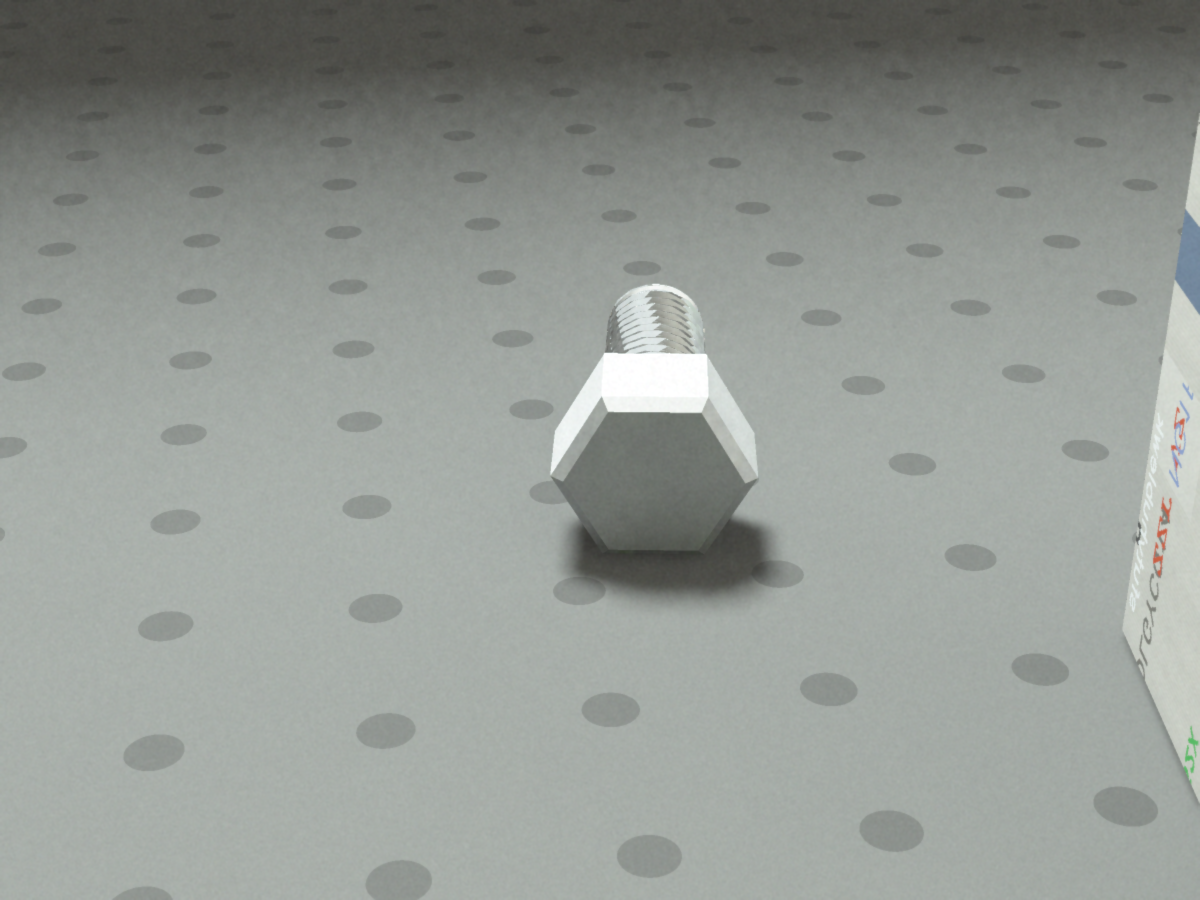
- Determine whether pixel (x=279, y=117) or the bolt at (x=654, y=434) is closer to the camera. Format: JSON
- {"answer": "bolt at (x=654, y=434)"}
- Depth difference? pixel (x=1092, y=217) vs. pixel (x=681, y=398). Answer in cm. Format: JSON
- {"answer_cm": 12.7}
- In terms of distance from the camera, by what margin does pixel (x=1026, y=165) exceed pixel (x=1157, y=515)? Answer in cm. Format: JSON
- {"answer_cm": 17.7}
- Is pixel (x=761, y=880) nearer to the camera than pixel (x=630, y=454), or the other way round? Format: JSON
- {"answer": "pixel (x=761, y=880)"}
